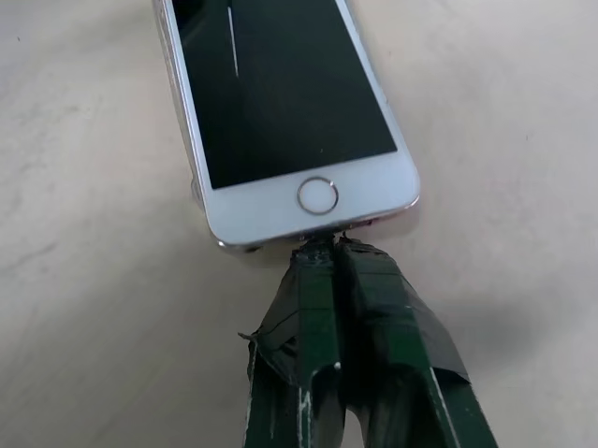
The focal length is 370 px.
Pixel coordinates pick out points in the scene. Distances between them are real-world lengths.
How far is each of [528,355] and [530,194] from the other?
0.05 meters

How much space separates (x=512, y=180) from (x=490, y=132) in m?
0.02

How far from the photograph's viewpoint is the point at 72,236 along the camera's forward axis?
0.10 meters

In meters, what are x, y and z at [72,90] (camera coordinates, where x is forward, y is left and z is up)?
(0.116, 0.072, 0.043)

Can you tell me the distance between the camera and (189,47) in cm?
10.4

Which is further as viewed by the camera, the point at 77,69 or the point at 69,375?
the point at 77,69

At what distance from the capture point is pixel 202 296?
9.7 centimetres

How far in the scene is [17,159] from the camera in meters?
0.11

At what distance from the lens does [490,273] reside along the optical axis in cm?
10.5

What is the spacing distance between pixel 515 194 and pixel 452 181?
2.1cm

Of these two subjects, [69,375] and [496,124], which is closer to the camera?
[69,375]

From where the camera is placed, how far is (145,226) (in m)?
0.10

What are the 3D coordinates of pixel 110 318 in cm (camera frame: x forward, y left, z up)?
(9.4, 4.8, -2.4)

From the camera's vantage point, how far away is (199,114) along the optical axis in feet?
0.33

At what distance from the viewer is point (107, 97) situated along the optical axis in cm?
11.5

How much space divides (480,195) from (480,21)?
0.07 meters

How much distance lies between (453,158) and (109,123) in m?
0.11

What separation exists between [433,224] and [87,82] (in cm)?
11.7

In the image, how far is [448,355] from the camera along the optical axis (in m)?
0.06

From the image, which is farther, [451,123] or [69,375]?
[451,123]

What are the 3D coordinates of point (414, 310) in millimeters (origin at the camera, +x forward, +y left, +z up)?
(64, -20, -15)
